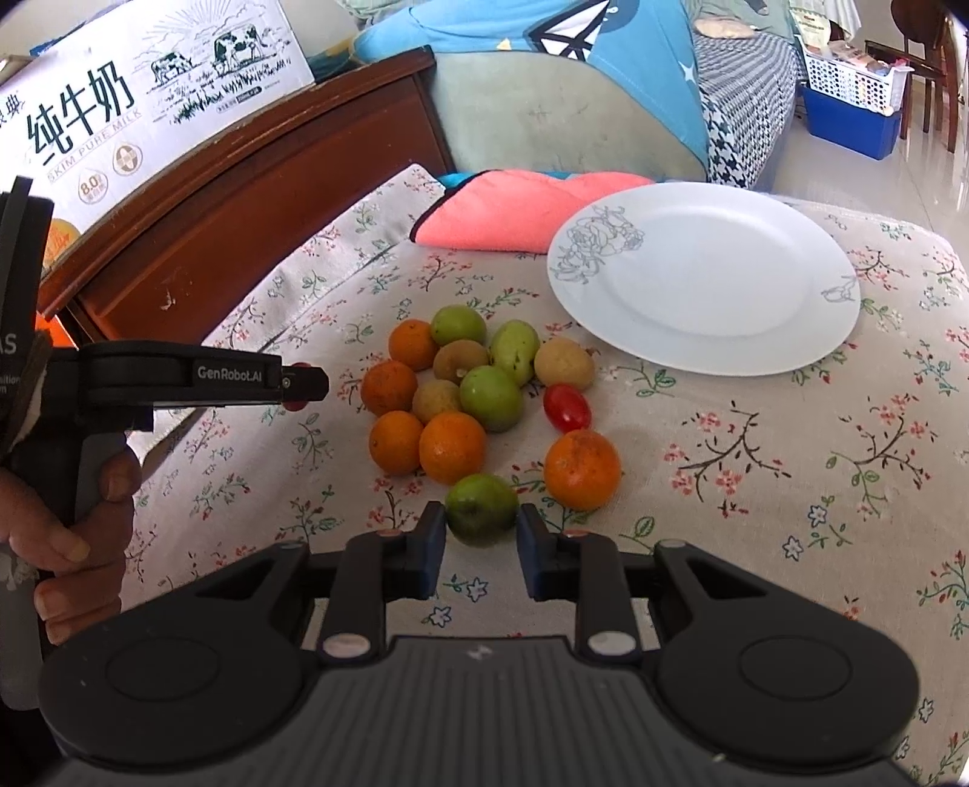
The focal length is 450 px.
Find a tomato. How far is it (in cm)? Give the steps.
Location: (567, 408)
Edge pixels: (545, 411), (588, 402)
Apparent size = √((588 − 545)² + (411 − 402)²) = 44 px
True size ≈ 2.0 cm
Depth = focal length × true size / apparent size = 450 × 2.0 / 44 = 20.5 cm
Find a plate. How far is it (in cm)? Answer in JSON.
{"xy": [691, 277], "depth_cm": 25.0}
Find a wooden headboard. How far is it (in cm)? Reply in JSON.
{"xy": [163, 269], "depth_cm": 30.7}
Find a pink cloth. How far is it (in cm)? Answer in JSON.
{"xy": [499, 209], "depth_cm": 34.3}
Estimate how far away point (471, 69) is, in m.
0.411
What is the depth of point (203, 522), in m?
0.241
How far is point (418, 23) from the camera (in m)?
0.387
